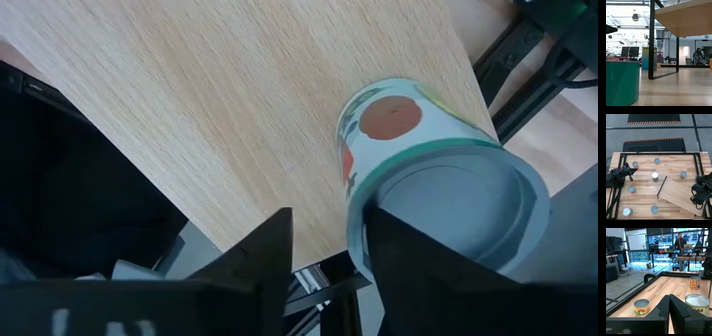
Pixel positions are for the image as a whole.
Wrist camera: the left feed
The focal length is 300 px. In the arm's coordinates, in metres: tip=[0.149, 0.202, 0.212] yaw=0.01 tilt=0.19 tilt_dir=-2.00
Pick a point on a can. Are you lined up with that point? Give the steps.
Can: pixel (425, 173)
Going straight down, the gripper lands at: (334, 139)
Gap right in the picture ≈ 0.032 m
Gap up in the picture ≈ 0.016 m, ignoring height (the point only appears below the landing spot because of the viewpoint)
Picture right, in the arm's axes = (cos(yaw), sin(yaw)) = (cos(0.01), sin(0.01)) = (1.000, 0.010)
Picture up, in the arm's axes = (-sin(yaw), cos(yaw)) = (-0.010, 1.000)
Move = gap right * picture right + gap up * picture up = 0.032 * (1.000, 0.010) + 0.016 * (-0.010, 1.000) = (0.032, 0.016) m
New position = tip + move = (0.149, 0.202) + (0.032, 0.016) = (0.181, 0.218) m
Length of the move = sqrt(0.032^2 + 0.016^2) = 0.036 m
Lined up (within 0.02 m)? 0.036 >= 0.02, so no
